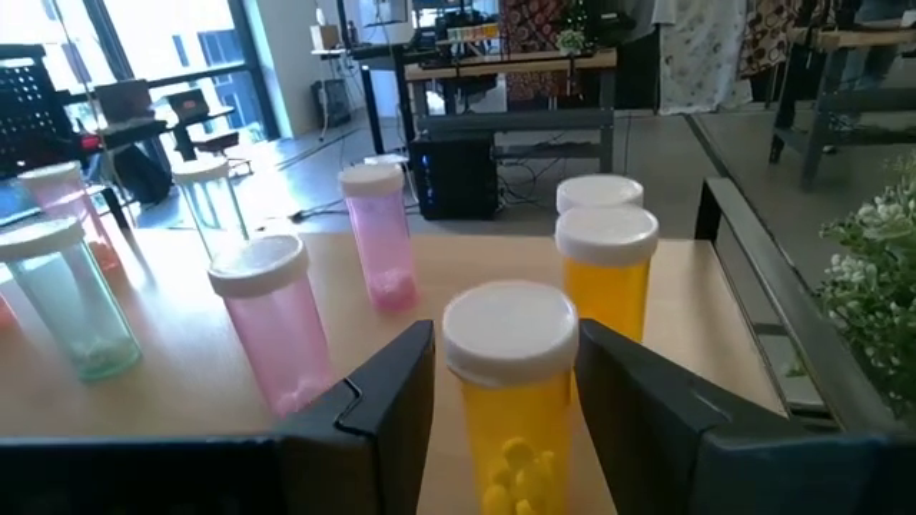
Where's the white cap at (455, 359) relative to the claw, left or right? Tell me briefly.
Should be left.
